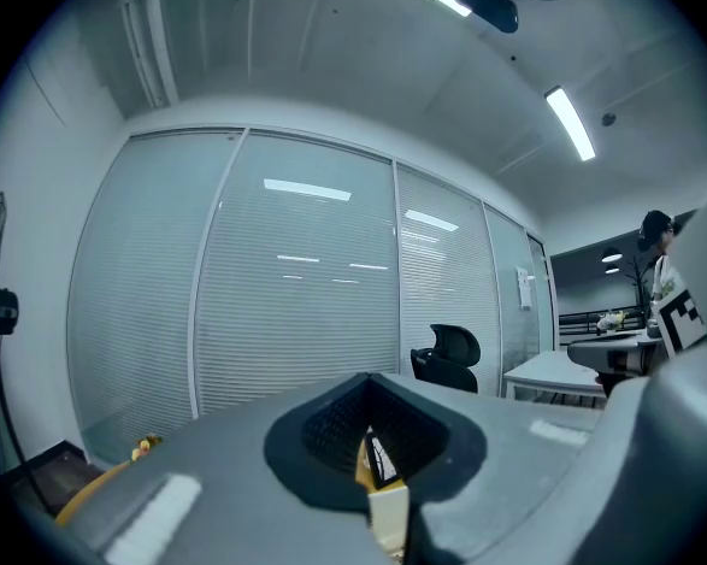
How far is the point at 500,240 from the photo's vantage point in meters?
1.531

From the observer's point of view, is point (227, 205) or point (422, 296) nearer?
point (227, 205)

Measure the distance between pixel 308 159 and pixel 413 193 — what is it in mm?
762

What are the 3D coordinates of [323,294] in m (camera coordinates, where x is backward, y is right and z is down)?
(-0.899, -0.150, 0.060)

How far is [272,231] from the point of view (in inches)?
34.59

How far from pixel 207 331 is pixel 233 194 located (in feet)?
2.333

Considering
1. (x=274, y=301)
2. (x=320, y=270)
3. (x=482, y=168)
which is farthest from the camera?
(x=482, y=168)

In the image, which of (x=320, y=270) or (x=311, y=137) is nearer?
(x=320, y=270)

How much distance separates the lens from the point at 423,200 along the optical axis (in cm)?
124.1

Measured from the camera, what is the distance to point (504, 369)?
1228 mm

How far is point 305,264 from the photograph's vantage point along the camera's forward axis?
899 millimetres

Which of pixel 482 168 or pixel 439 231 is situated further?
pixel 482 168

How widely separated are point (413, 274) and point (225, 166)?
51.40 inches

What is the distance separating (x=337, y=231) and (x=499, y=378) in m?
1.753

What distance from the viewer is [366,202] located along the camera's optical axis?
107.9 cm

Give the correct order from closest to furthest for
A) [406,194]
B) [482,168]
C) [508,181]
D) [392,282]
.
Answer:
[392,282] → [406,194] → [482,168] → [508,181]

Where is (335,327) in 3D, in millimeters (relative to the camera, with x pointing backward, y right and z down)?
(-885, -90, 220)

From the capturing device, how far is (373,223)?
1064 millimetres

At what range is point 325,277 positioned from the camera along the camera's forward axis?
3.010 feet

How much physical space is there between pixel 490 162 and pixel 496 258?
1584mm

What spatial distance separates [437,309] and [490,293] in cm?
66.9

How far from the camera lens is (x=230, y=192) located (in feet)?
2.761

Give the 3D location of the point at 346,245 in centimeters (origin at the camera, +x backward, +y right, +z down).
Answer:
(-98.4, -4.0, -20.4)
